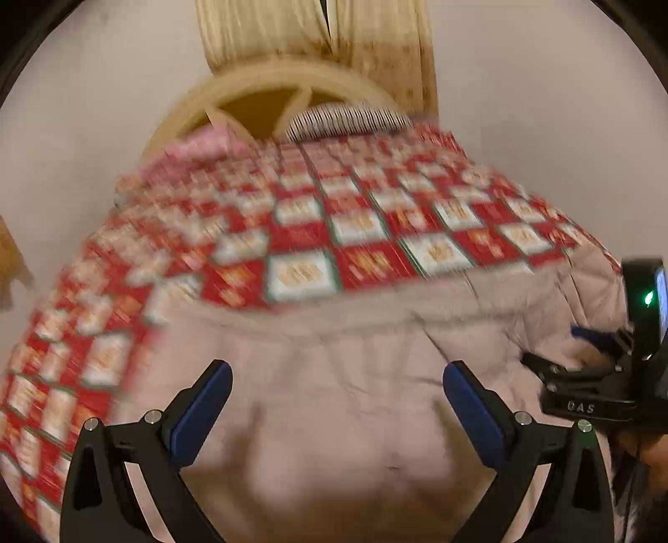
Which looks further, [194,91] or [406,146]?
[194,91]

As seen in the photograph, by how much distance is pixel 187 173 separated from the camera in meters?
0.970

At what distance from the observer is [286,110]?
1260 mm

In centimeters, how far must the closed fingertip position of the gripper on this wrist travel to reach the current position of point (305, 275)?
19.6

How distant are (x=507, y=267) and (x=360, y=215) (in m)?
0.251

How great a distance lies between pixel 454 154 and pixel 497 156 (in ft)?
3.271

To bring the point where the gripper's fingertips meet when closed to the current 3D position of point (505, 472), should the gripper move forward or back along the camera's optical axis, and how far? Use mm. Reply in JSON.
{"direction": "back", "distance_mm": 90}

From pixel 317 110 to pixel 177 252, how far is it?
112.6cm

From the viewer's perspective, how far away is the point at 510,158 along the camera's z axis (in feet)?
4.239

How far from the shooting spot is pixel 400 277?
30.1cm

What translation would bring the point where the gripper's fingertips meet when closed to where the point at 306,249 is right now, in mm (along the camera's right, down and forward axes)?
(-43, -88, 229)

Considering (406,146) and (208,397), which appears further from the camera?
(406,146)

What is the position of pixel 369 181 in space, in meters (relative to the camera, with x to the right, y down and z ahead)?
(0.077, -0.252, 0.573)

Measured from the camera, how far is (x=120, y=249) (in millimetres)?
473

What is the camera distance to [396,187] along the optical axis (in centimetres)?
53.4

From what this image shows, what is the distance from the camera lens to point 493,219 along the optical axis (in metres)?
0.401

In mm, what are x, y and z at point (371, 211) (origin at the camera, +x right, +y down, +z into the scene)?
(60, -132, 438)

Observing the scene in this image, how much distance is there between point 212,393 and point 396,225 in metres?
0.368

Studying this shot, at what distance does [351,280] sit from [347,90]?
4.936 ft

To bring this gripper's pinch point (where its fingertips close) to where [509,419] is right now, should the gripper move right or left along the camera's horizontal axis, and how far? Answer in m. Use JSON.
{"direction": "right", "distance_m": 0.054}

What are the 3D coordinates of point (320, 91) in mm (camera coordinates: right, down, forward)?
(-101, -1173, 1211)

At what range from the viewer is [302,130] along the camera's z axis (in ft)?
3.516

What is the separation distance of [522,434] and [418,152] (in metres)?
0.975

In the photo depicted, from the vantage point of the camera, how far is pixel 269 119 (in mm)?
1277

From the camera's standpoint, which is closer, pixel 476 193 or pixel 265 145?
pixel 476 193

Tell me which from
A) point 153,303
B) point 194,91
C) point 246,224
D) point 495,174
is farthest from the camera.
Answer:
point 194,91

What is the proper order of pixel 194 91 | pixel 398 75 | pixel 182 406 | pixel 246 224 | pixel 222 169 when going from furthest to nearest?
pixel 398 75 > pixel 194 91 > pixel 222 169 > pixel 246 224 > pixel 182 406
